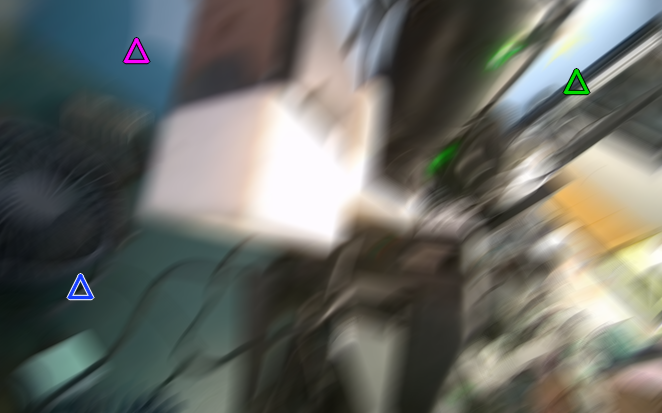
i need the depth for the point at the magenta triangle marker 0.405 m
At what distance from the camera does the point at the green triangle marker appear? 0.609 m
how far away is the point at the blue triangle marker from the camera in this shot 0.249 m
